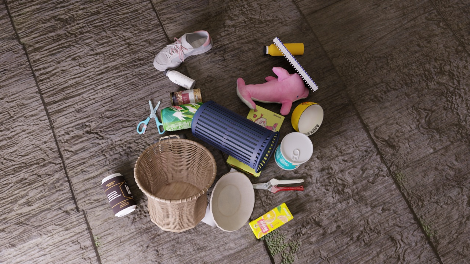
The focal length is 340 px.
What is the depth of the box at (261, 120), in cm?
113.7
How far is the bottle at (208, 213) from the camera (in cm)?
110.5
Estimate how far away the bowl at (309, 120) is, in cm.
115.2
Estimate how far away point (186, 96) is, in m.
1.153
